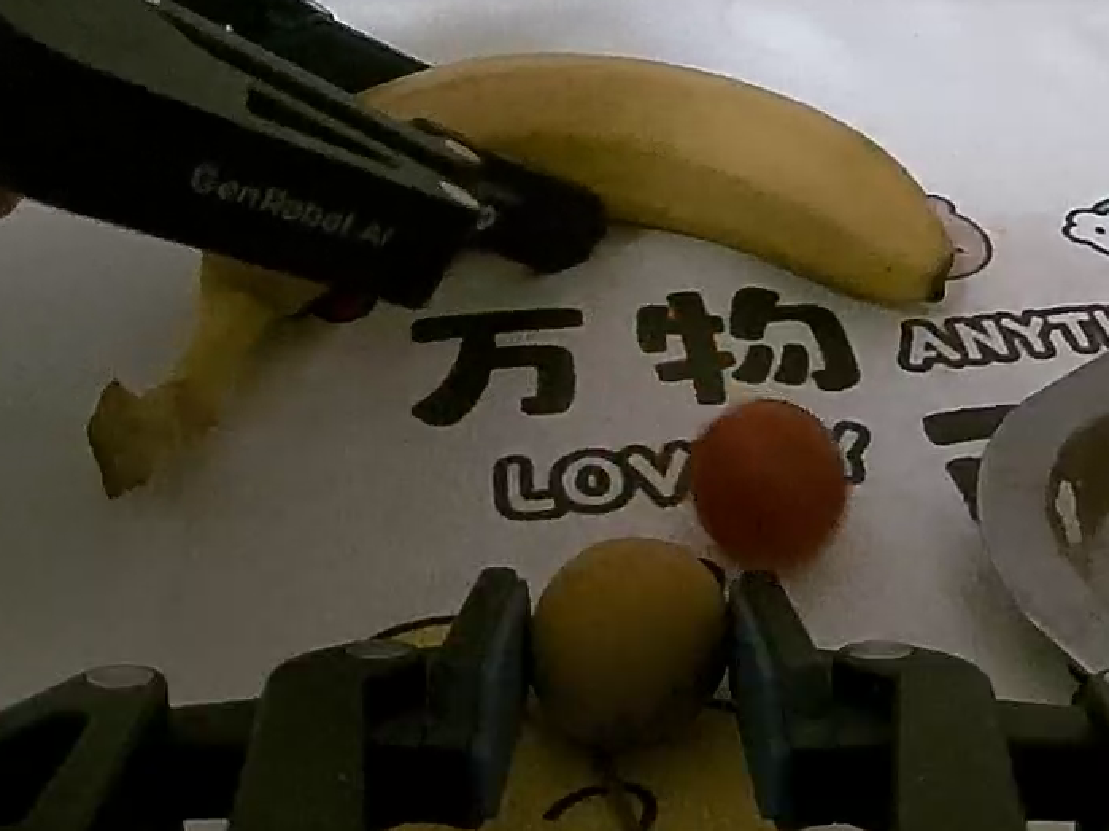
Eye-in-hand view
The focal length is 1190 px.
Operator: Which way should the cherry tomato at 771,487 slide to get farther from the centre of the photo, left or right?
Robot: right
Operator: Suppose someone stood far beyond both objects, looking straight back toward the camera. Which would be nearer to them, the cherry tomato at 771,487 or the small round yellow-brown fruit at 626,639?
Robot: the cherry tomato
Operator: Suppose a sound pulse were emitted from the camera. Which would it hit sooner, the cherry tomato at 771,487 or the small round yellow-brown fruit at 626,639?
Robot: the small round yellow-brown fruit
